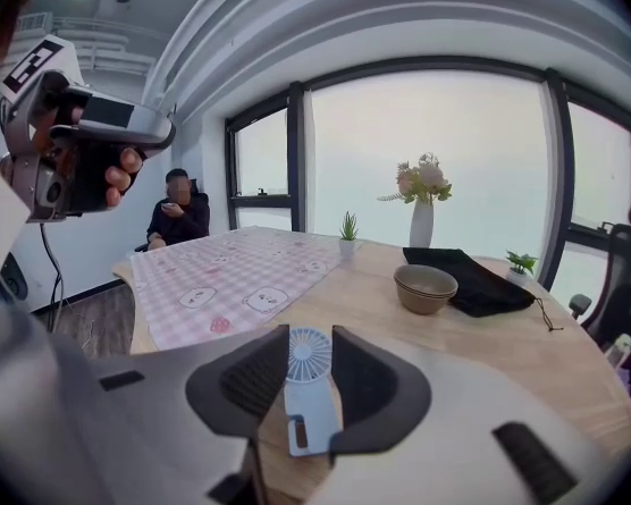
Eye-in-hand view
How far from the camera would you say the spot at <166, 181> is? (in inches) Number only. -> 41.3
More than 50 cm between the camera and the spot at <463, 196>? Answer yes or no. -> Yes.
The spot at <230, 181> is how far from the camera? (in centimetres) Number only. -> 161.0
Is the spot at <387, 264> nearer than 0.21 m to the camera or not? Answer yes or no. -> No.
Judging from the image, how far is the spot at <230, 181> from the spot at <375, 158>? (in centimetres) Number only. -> 143.9
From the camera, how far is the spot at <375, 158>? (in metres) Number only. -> 0.942
